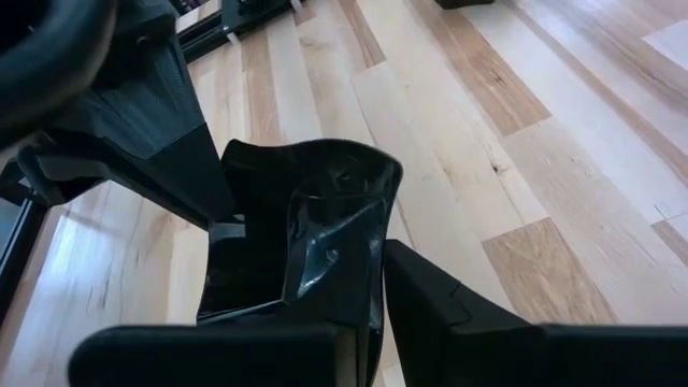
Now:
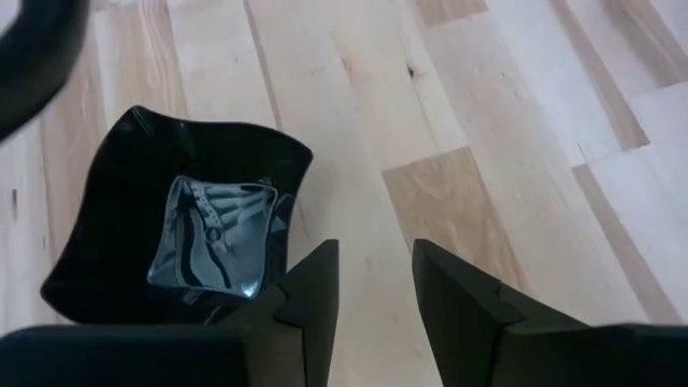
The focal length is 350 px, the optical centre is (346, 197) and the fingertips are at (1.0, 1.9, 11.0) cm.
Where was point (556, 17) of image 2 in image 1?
[613, 111]
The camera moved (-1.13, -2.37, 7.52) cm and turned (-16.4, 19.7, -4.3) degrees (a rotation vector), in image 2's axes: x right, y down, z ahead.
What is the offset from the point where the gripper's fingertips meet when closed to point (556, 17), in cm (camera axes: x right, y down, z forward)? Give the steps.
Same point in image 1: (613, 111)
Lens distortion: small
Corrected for the turn = (613, 111) rotated by (16.4, -19.7, 4.3) degrees = (481, 36)
Shift in x = 481 - 556 = -75 px
Pixels from centre = 481 - 346 = 135 px
Depth = (focal length * move right - pixels from centre * move ahead) / shift = (350 * (-1.13) - 135 * 7.52) / (-75) = (-395.5 - 1015.2) / (-75) = -1410.7 / (-75) = 18.8 cm
Right of the camera ≈ 11.4 cm
Down from the camera ≈ -9.7 cm
Offset = (right, down, depth) - fingertips = (11.4, -9.7, 18.8) - (1.0, 1.9, 11.0) = (10.4, -11.6, 7.8) cm
Between the fingers? no
